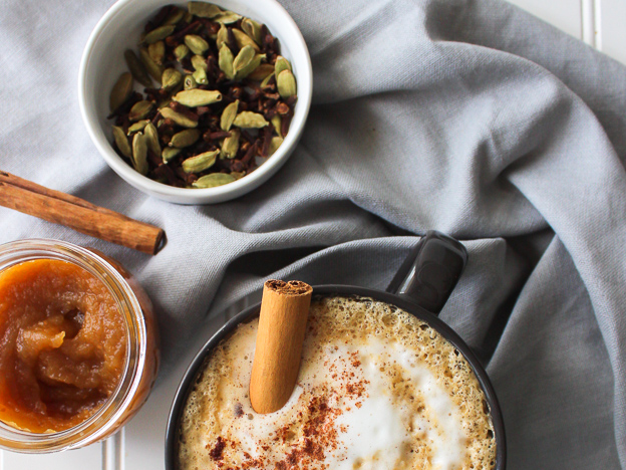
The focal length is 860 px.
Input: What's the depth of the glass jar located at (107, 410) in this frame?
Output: ~29.9 centimeters.
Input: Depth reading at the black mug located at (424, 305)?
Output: ~28.8 centimeters.
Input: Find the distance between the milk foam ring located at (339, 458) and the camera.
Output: ~28.6 centimeters.
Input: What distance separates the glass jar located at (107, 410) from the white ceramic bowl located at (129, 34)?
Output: ~14.5 centimeters.
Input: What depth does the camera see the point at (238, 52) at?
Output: ~32.7 centimeters.
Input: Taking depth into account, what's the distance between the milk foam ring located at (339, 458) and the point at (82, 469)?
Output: ~11.5 centimeters.
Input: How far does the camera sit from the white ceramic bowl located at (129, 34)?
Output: ~33.1 centimeters.
